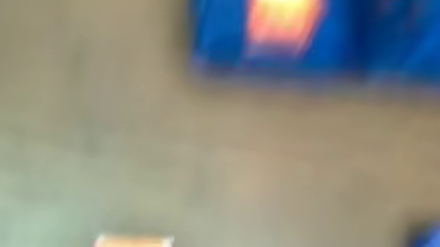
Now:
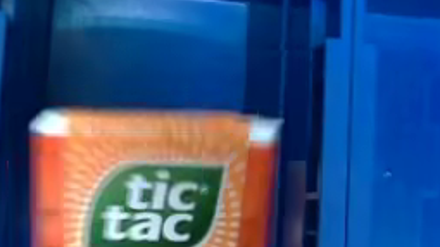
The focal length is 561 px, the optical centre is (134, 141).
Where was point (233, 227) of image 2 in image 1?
moved
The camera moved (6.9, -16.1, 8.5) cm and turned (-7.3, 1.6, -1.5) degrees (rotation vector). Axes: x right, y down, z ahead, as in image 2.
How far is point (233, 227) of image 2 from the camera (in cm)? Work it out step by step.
Same point in image 1: it moved, so can't triangulate
Depth by eye ≈ 8.4 cm
